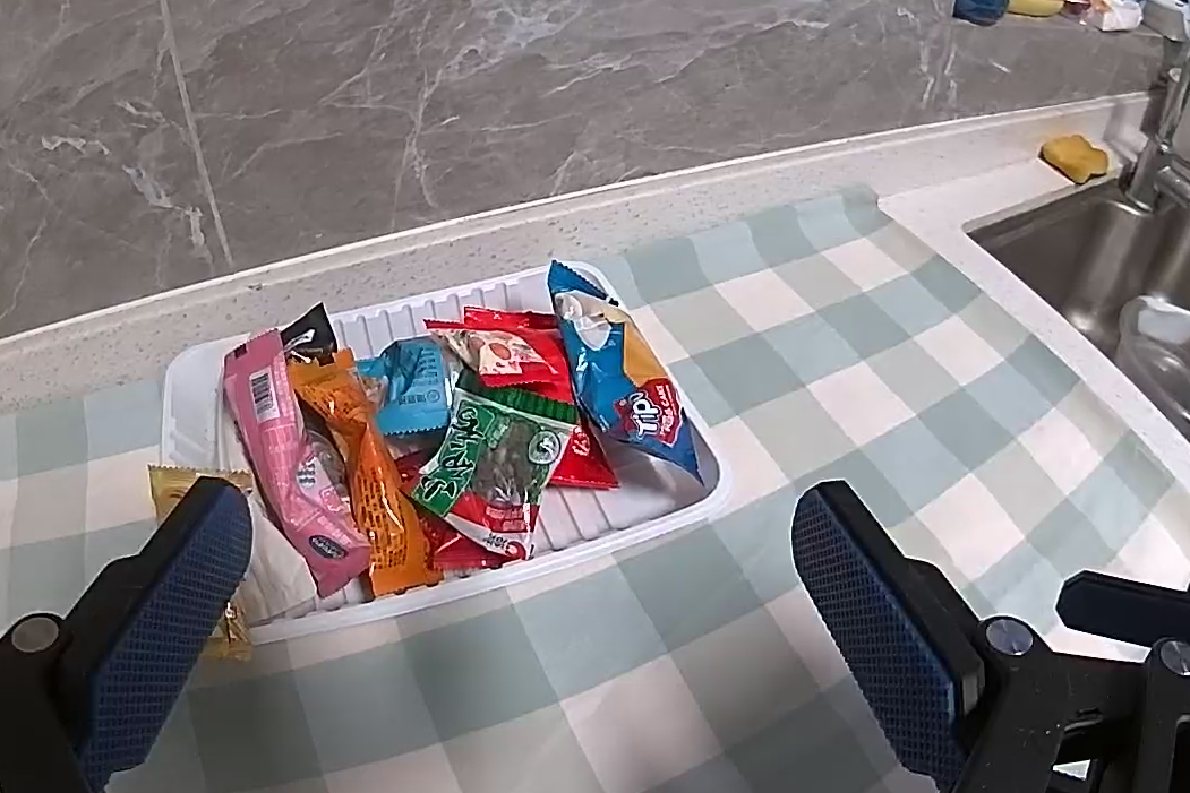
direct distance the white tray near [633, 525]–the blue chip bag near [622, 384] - 0.080 m
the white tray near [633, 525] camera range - 0.372 m
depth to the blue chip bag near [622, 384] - 0.373 m
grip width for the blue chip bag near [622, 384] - 0.050 m
